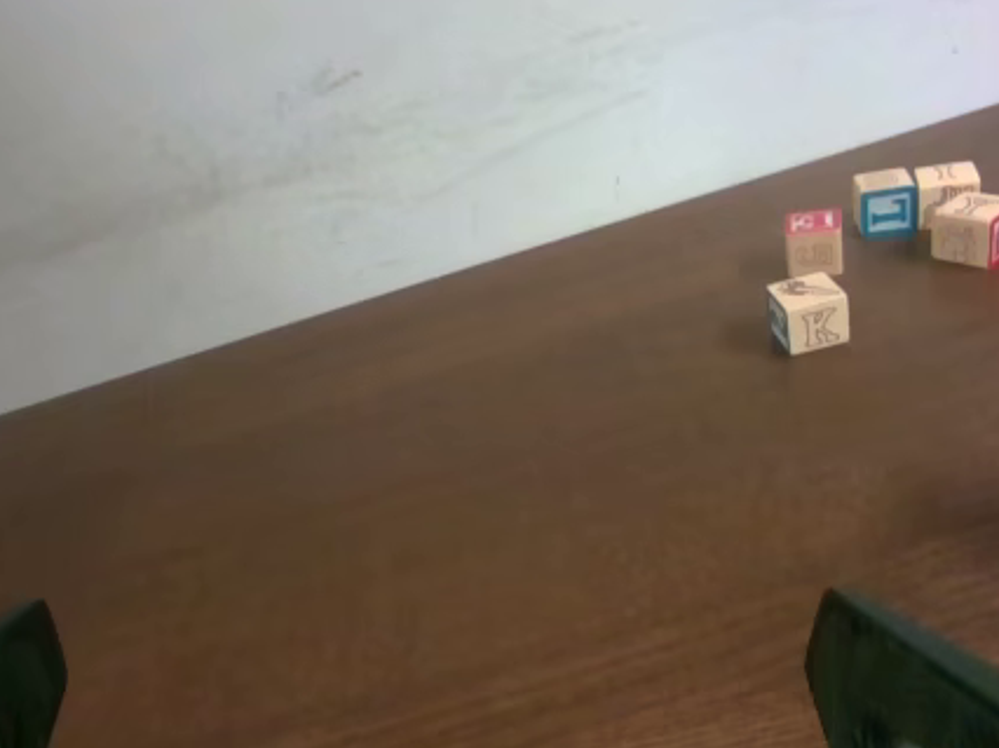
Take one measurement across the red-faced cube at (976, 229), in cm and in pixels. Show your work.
Actual span ≈ 4.0 cm
Edges: (974, 265), (979, 192)
Span in pixels = √((979 − 974)² + (265 − 192)²) = 73 px
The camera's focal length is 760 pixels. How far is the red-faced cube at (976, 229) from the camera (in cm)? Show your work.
Depth = focal length × actual span ÷ span in pixels = 760 × 4.0 ÷ 73 = 41.6 cm
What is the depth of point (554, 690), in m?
0.28
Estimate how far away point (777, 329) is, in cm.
40.8
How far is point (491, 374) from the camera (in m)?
0.48
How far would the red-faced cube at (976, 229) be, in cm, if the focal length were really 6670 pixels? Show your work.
Depth = focal length × actual span ÷ span in pixels = 6670 × 4.0 ÷ 73 = 365.5 cm
